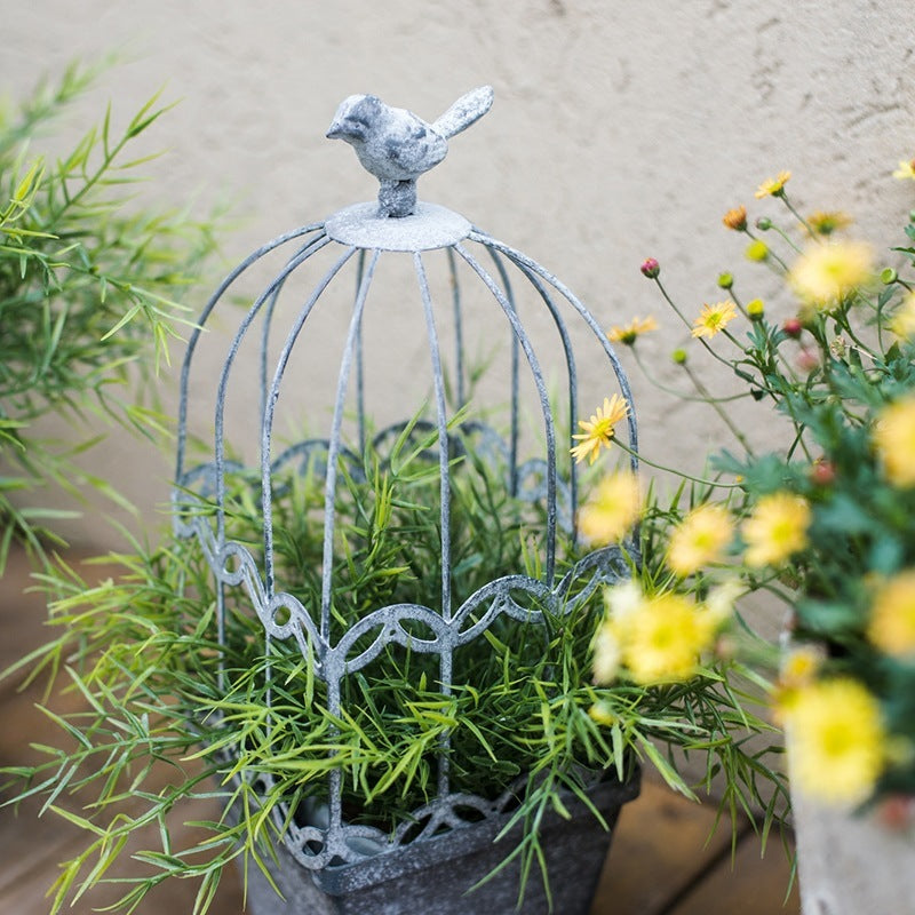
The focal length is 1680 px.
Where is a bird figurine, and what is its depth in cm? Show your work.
Pixel: (403, 142)
Opposite edges: (359, 157), (492, 103)
Span in pixels = √((492 − 359)² + (157 − 103)²) = 144 px
Physical span ≈ 5.0 cm
Distance from the camera = focal length × physical span ÷ span in pixels = 1680 × 5.0 ÷ 144 = 58.3 cm
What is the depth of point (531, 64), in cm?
77.4
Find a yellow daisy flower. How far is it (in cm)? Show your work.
Pixel: (835, 740)
Opposite edges: (829, 679), (842, 804)
Span in pixels = √((842 − 829)² + (804 − 679)²) = 126 px
Physical span ≈ 3.2 cm
Distance from the camera = focal length × physical span ÷ span in pixels = 1680 × 3.2 ÷ 126 = 42.7 cm
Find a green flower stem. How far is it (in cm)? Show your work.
Pixel: (678, 472)
Opposite edges: (613, 439), (740, 488)
Span in pixels = √((740 − 613)² + (488 − 439)²) = 136 px
Physical span ≈ 4.7 cm
Distance from the camera = focal length × physical span ÷ span in pixels = 1680 × 4.7 ÷ 136 = 58.1 cm
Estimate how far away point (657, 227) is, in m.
0.751
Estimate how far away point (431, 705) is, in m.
0.595
